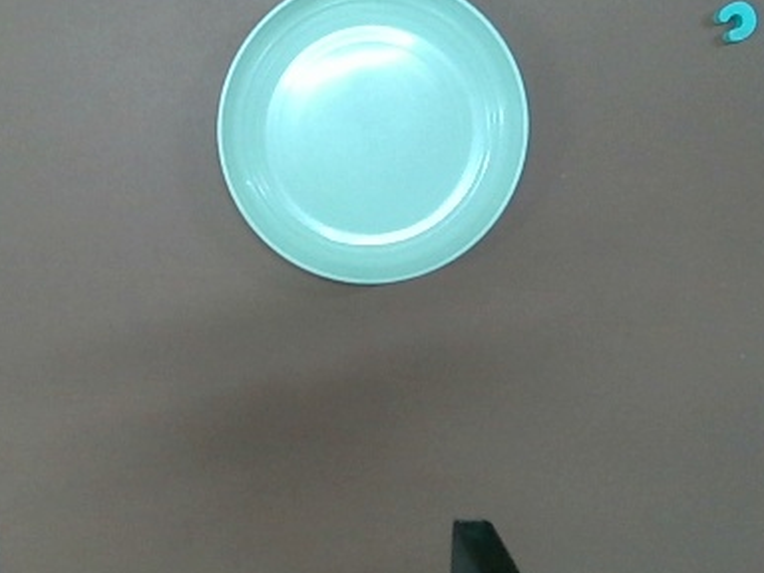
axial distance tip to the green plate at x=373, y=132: 35.6 centimeters
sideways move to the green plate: Right by 7.4 centimeters
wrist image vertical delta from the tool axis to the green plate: Up by 10.6 centimeters
